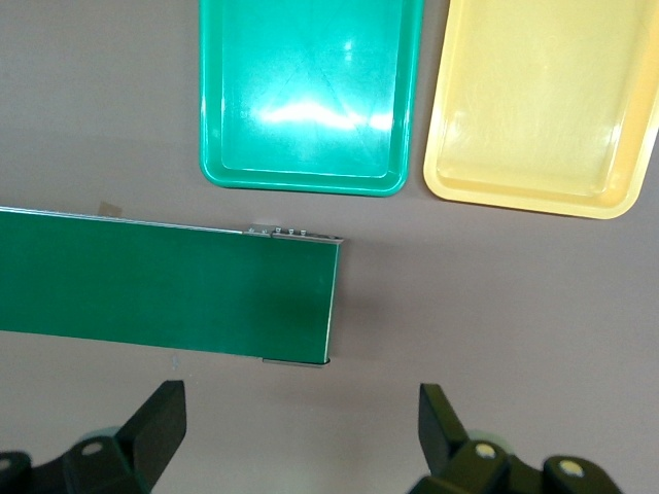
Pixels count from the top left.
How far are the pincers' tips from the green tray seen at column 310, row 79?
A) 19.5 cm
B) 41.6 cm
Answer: B)
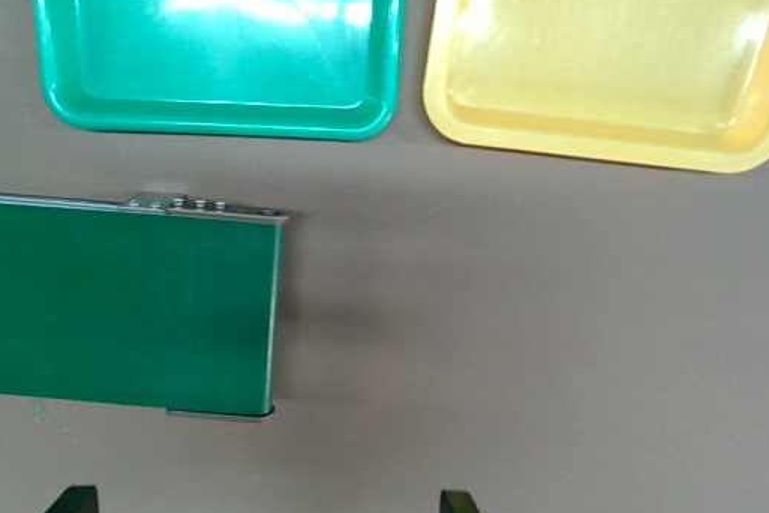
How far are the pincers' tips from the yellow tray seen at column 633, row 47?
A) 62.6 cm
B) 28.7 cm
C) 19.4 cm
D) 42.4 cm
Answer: D)
